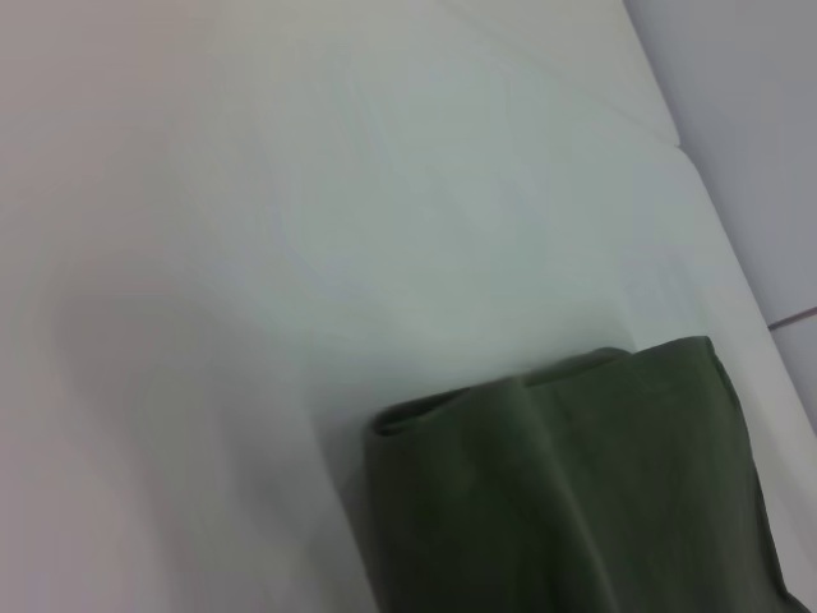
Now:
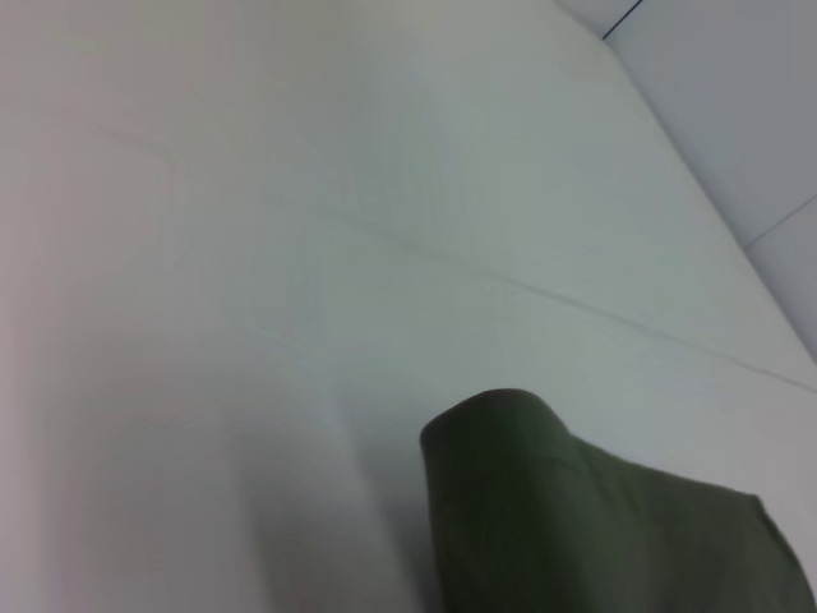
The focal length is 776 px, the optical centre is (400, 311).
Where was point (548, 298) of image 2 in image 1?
out of view
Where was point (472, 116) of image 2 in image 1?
out of view
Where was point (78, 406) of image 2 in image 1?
out of view
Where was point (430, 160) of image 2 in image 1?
out of view
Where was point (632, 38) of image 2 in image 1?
out of view
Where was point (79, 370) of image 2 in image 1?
out of view
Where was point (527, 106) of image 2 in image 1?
out of view
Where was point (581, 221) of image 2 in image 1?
out of view
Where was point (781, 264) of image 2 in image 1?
[653, 0]
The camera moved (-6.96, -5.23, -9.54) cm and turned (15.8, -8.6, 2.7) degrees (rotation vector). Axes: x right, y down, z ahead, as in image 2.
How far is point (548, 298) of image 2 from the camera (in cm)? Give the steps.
Same point in image 1: out of view, so can't triangulate
Estimated depth ≈ 48.0 cm
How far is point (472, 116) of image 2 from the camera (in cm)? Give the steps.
Same point in image 1: out of view, so can't triangulate
Estimated depth ≈ 58.2 cm
